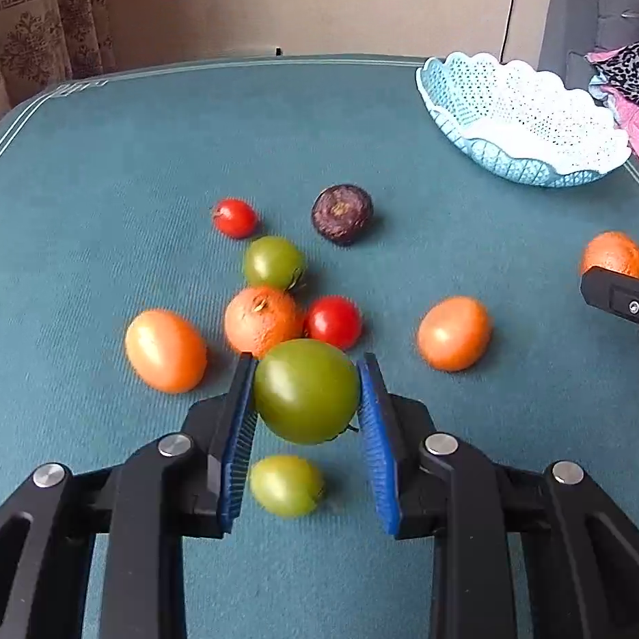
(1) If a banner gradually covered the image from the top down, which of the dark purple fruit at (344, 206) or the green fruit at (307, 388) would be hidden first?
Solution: the dark purple fruit
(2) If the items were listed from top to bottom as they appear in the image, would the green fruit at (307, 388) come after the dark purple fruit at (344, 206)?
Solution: yes
